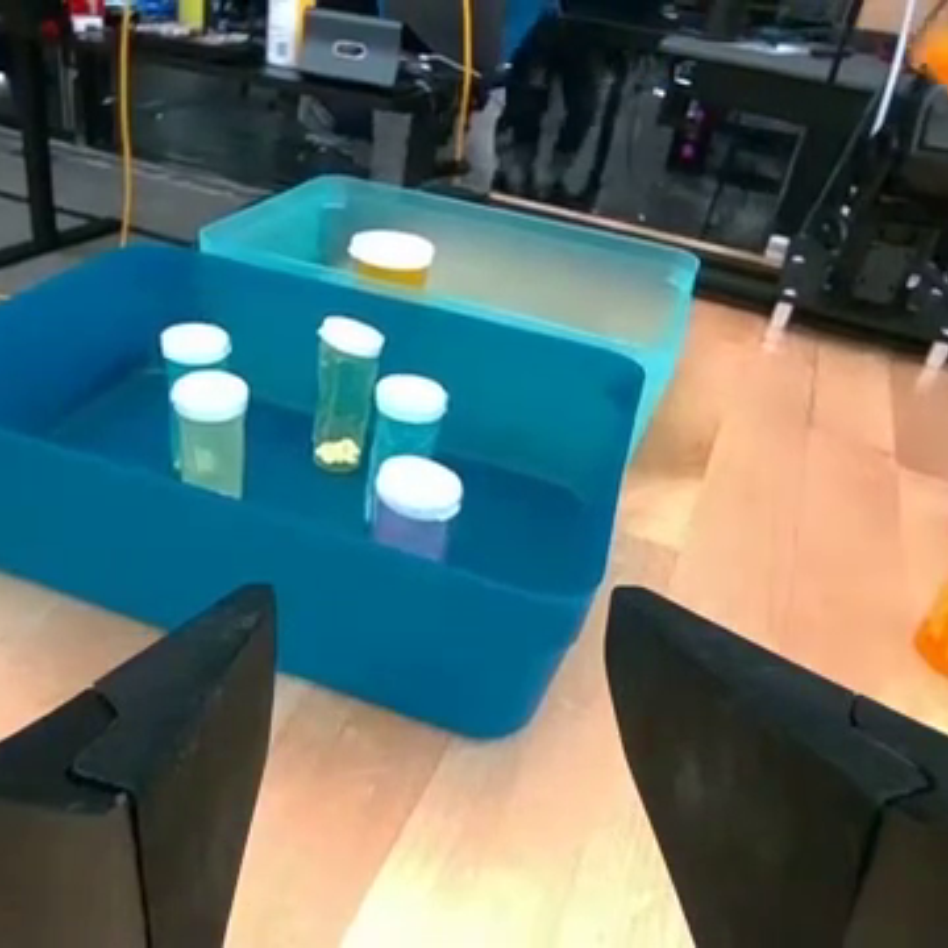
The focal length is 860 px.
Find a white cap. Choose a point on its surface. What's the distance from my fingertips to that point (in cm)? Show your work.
Where the fingertips would meet: at (444, 631), depth ≈ 11.0 cm
White cap: at (420, 488), depth ≈ 26.7 cm
Ahead = object depth - fingertip depth = 26.7 - 11.0 = 15.7 cm
Right of the fingertips ≈ 0.7 cm
Down from the fingertips ≈ -1.7 cm
Total distance = sqrt(ahead^2 + right^2 + down^2) = sqrt(15.7^2 + 0.7^2 + (-1.7)^2) = 15.8 cm
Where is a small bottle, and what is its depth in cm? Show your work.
Location: (209, 393)
Opposite edges: (180, 430), (243, 434)
Size in pixels = sqrt((243 - 180)^2 + (434 - 430)^2) = 63 px
Actual size ≈ 2.3 cm
Distance = focal length * actual size / size in pixels = 860 * 2.3 / 63 = 31.4 cm
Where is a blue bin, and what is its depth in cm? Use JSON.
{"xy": [17, 404], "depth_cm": 36.2}
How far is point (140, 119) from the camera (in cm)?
312.5
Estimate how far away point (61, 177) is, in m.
2.882
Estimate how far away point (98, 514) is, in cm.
27.4
